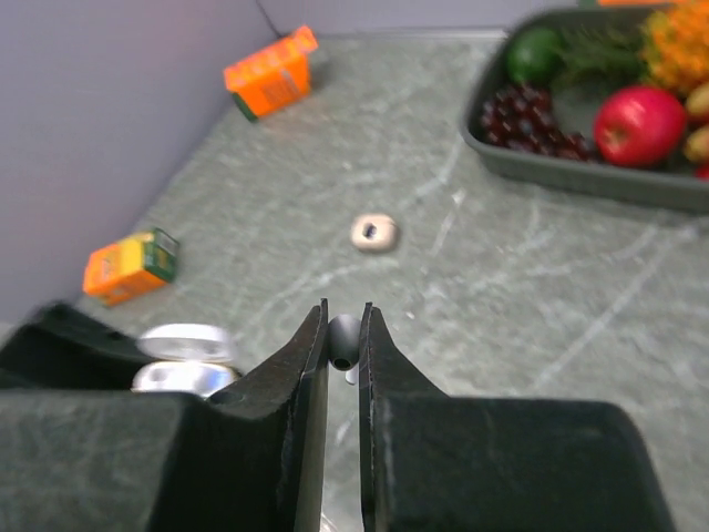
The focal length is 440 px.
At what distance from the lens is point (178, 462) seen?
0.031 meters

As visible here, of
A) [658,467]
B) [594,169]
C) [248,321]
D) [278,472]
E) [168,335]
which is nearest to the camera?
[278,472]

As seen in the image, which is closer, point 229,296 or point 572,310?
point 572,310

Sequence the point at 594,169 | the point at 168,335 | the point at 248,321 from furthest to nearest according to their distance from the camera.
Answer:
the point at 248,321 → the point at 594,169 → the point at 168,335

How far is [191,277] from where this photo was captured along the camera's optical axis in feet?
2.030

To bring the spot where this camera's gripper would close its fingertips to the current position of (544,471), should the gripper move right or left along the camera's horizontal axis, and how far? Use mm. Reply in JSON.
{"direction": "right", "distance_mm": 18}

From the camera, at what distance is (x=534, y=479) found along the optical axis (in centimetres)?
3.0

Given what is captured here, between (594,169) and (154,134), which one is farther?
(154,134)

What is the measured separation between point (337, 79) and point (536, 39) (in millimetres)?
335

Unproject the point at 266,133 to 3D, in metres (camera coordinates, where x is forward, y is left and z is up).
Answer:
(0.734, 0.162, 0.219)

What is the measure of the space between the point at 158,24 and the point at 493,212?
24.69 inches

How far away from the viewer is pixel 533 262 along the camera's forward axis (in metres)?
0.456

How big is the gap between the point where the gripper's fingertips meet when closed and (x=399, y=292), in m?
0.346

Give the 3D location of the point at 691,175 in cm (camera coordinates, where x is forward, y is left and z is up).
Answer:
(42.5, -32.5, 8.7)

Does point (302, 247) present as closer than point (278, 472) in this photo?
No

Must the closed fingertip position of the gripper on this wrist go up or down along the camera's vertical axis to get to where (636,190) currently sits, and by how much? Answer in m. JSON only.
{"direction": "up", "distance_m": 0.090}

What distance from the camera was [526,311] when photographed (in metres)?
0.431

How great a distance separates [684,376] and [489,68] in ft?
1.311

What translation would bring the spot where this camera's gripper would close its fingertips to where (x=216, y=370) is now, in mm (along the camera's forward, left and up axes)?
(85, 74, -39)

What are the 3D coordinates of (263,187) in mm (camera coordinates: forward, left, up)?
(663, 152, 115)

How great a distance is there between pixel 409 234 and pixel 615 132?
241mm

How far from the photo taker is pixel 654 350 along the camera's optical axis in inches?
14.78

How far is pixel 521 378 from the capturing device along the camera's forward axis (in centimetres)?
40.1

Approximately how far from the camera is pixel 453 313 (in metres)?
0.457

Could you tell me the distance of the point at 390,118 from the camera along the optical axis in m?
0.645

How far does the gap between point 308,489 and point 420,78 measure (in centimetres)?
69.1

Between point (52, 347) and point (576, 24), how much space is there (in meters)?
0.632
